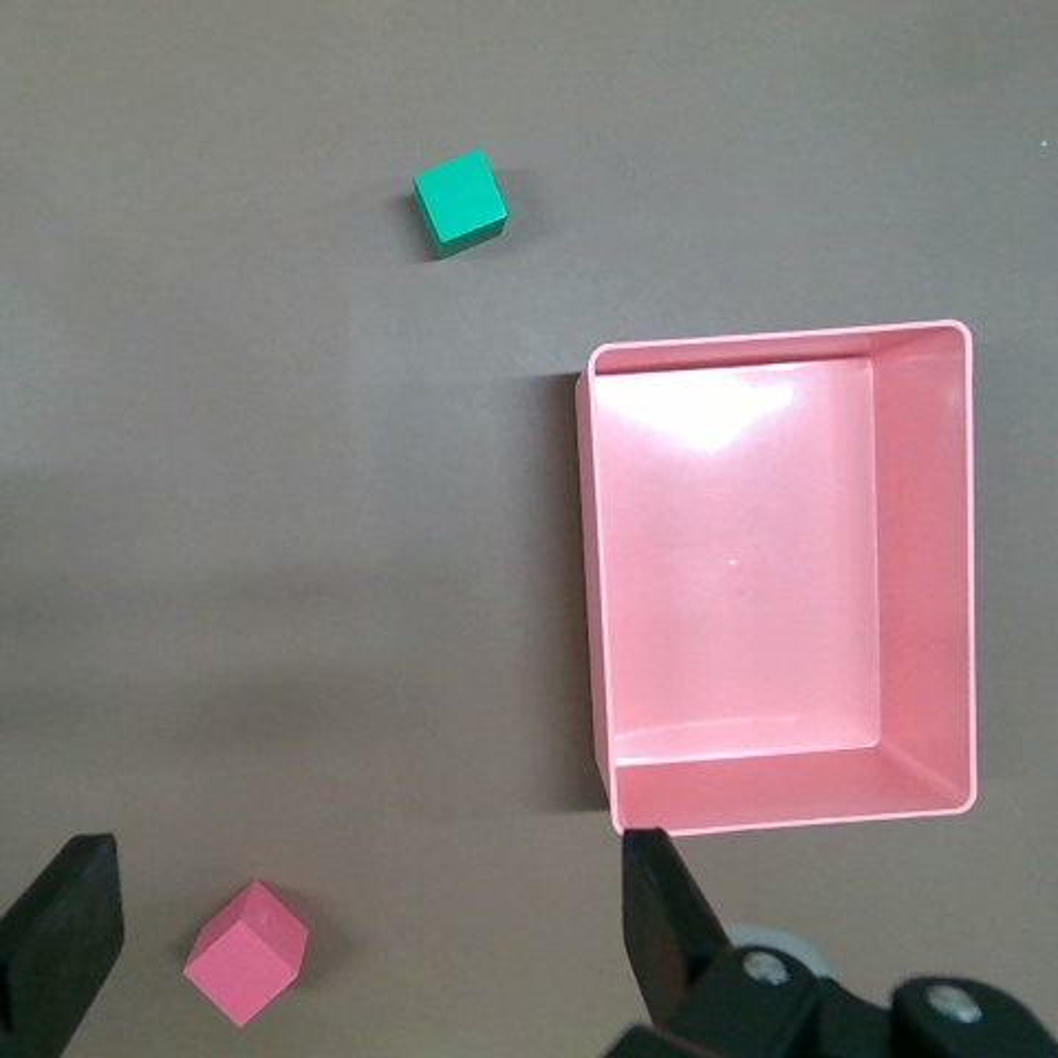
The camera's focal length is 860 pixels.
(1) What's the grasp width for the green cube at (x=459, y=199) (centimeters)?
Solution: 5.2 centimeters
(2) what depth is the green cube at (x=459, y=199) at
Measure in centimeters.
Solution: 57.5 centimeters
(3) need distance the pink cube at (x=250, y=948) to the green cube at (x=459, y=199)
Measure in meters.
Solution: 0.543 meters
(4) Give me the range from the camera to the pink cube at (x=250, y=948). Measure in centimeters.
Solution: 60.3 centimeters
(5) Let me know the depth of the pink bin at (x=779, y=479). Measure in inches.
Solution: 24.8 inches
